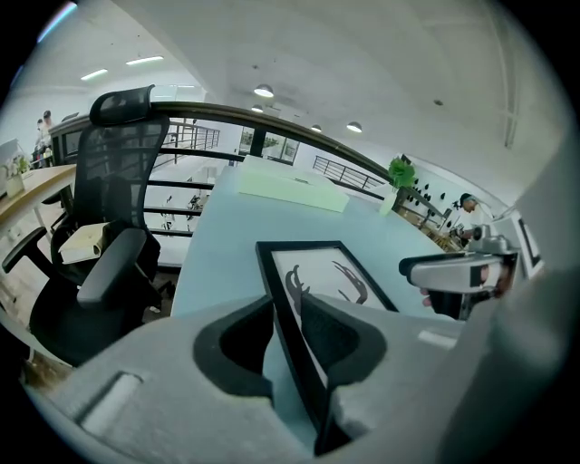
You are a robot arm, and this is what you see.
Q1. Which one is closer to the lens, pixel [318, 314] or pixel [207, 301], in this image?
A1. Pixel [318, 314].

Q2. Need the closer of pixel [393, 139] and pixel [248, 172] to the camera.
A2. Pixel [248, 172].

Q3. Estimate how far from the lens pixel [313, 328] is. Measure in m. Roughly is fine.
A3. 0.08 metres.

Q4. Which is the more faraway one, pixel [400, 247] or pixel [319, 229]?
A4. Pixel [400, 247].

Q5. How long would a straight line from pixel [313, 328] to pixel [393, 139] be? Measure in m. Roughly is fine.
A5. 5.76 metres.

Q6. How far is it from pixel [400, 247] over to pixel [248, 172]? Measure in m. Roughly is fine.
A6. 0.46 metres.

